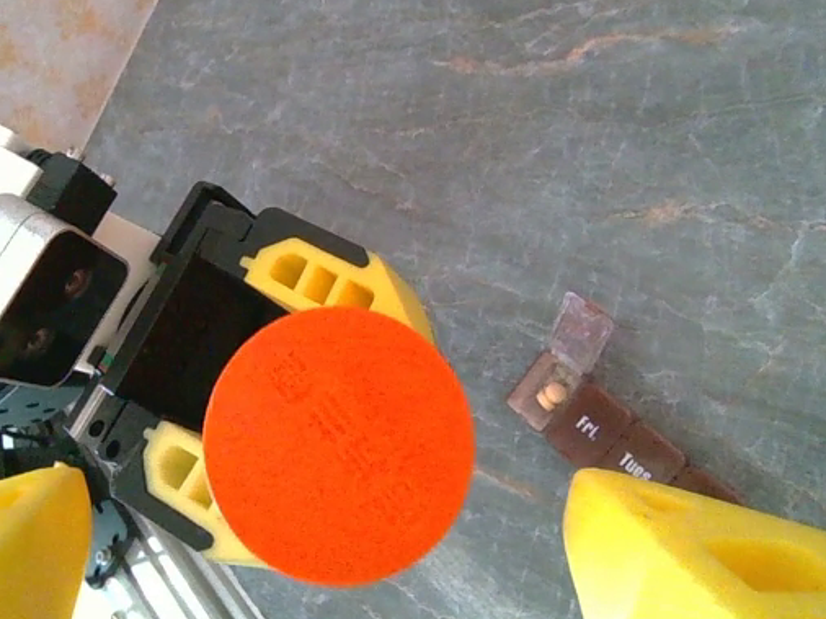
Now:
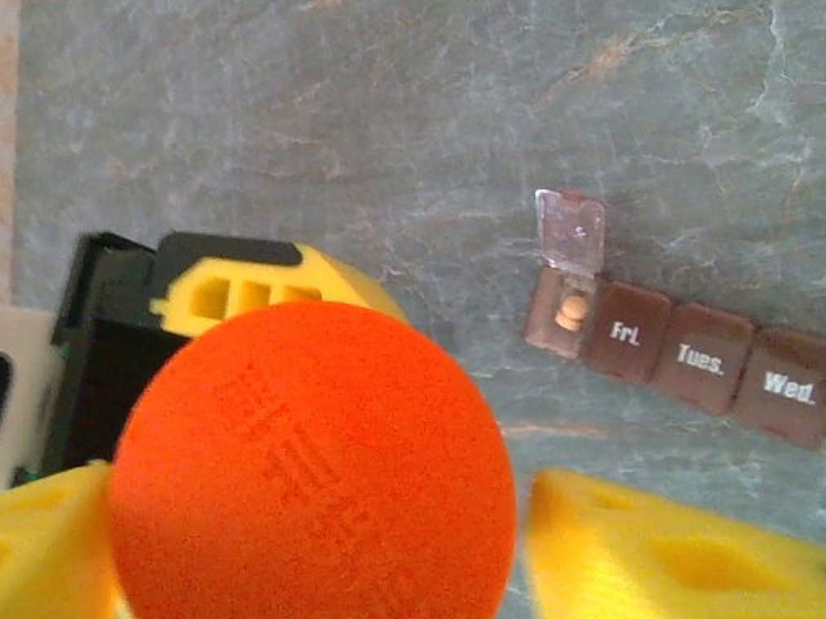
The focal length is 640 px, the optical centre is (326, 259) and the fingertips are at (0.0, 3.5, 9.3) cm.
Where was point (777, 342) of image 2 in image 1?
[698, 479]
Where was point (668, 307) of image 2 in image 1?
[628, 421]
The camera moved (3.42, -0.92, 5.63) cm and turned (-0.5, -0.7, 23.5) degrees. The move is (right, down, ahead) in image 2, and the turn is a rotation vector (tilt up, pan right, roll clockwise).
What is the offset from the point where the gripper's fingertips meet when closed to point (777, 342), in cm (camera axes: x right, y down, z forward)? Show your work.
Match in image 1: (698, 479)
Lens distortion: small
Without the rotation = (698, 479) rotated by (0.5, 0.7, -23.5) degrees = (764, 306)
Disparity in y = 306 - 342 = -36 px
Pixels from centre = 306 - 259 = 47 px
Depth = (focal length * move down - pixels from centre * move ahead) / disparity = (640 * (-0.92) - 47 * 5.63) / (-36) = (-588.8 - 264.61) / (-36) = -853.41 / (-36) = 23.7 cm
Right of the camera ~ 16.9 cm
Down from the camera ~ 3.1 cm
From the fingertips = (right, down, depth) - fingertips = (16.9, 3.1, 23.7) - (0.0, 3.5, 9.3) = (16.9, -0.4, 14.4) cm
Between the fingers? no
